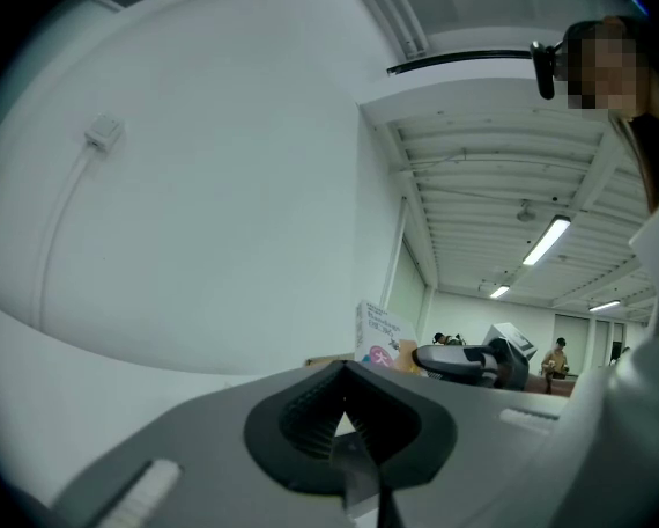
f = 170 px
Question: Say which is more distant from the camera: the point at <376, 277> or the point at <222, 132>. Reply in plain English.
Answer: The point at <376, 277> sits farther back.

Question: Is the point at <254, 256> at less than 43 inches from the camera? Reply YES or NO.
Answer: YES

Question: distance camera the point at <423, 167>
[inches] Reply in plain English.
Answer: Around 59.6 inches.

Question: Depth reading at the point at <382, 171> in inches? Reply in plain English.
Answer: The camera is 54.4 inches from the point at <382, 171>.

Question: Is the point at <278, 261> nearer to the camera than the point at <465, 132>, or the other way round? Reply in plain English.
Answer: Going with the point at <278, 261>.

